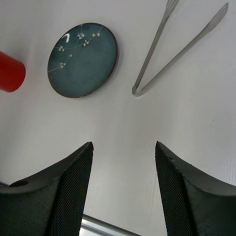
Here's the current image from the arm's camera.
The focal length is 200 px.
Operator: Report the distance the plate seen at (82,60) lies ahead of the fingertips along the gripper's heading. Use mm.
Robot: 376
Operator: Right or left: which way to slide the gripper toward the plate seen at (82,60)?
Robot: left
